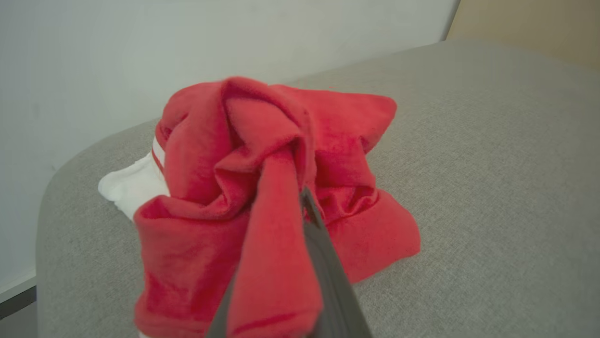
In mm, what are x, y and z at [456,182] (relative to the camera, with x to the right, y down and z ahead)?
(139, 12, 208)

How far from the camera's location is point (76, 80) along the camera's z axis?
316 mm

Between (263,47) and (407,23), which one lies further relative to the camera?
(407,23)

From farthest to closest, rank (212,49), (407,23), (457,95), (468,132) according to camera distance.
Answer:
(407,23)
(212,49)
(457,95)
(468,132)

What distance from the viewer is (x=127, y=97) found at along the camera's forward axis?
371 millimetres

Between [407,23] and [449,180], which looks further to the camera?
[407,23]

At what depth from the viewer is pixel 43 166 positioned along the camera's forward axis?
339mm

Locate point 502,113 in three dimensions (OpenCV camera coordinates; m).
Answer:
(0.254, -0.070, 0.296)

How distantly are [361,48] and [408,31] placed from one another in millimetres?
196

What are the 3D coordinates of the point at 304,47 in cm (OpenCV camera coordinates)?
(0.9, -25.6, 51.9)

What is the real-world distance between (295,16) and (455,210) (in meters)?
0.450

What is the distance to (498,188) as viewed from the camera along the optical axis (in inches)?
8.06

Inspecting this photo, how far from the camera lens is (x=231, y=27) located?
16.16 inches

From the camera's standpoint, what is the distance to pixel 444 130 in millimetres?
265

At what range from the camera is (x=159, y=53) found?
0.366 metres

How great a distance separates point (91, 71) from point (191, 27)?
156 mm

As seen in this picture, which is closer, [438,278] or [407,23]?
[438,278]

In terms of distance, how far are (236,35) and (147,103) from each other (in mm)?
189

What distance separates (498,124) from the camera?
27.7cm

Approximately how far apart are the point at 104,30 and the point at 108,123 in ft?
0.439

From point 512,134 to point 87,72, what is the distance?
542mm

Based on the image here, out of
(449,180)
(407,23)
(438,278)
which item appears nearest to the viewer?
(438,278)

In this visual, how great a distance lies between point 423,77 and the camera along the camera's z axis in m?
0.372
